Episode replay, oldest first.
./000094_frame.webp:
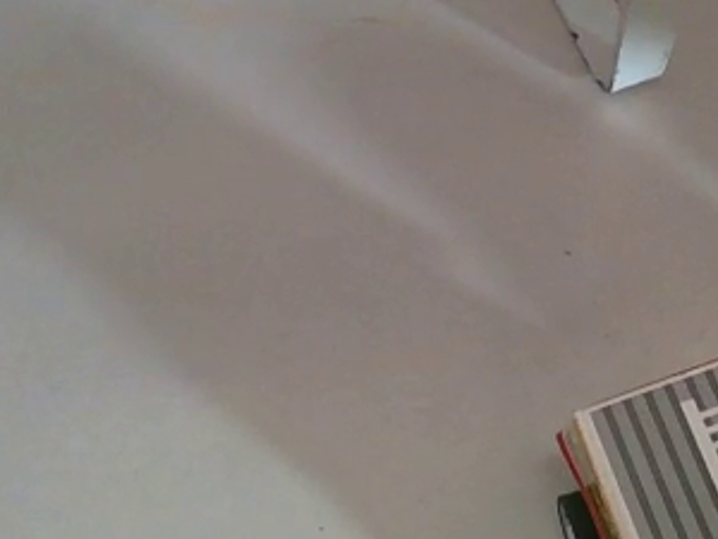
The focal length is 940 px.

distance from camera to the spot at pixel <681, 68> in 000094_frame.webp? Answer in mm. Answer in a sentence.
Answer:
The image puts the spot at pixel <681, 68> in 000094_frame.webp at a depth of 184 millimeters.
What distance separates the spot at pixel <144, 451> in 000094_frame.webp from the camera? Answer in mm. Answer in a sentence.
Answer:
The camera's distance to the spot at pixel <144, 451> in 000094_frame.webp comes out to 170 millimeters.
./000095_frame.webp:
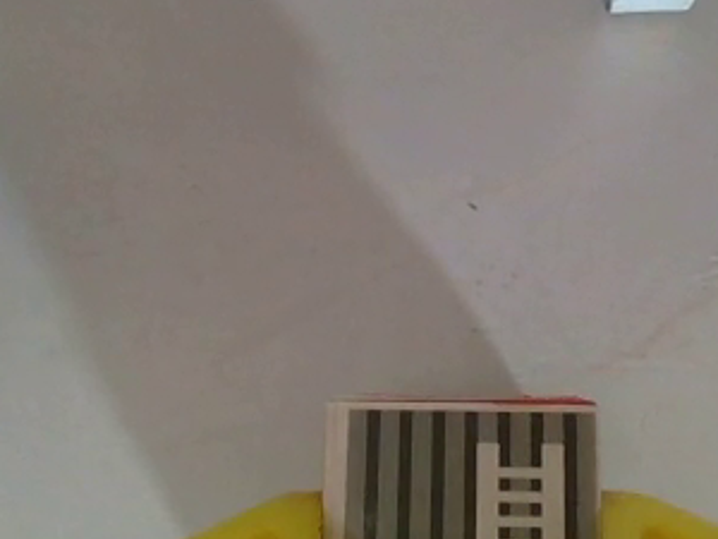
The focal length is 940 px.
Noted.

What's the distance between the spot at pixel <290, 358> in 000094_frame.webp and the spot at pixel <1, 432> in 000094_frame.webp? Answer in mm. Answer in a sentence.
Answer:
A straight line from the spot at pixel <290, 358> in 000094_frame.webp to the spot at pixel <1, 432> in 000094_frame.webp would be 52 millimeters long.
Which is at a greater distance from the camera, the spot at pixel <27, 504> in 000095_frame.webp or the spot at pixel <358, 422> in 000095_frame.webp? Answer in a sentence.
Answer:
Comparing how far the spot at pixel <27, 504> in 000095_frame.webp and the spot at pixel <358, 422> in 000095_frame.webp are from the camera, the farther is the spot at pixel <27, 504> in 000095_frame.webp.
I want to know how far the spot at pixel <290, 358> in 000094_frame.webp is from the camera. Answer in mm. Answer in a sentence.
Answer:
The camera sees the spot at pixel <290, 358> in 000094_frame.webp at a depth of 173 millimeters.
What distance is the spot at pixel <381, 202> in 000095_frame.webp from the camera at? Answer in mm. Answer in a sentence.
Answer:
From the lens, the spot at pixel <381, 202> in 000095_frame.webp is about 133 millimeters away.
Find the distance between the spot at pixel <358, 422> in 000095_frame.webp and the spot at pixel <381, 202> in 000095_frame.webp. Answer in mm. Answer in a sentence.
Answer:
The actual distance between the spot at pixel <358, 422> in 000095_frame.webp and the spot at pixel <381, 202> in 000095_frame.webp is close to 52 millimeters.
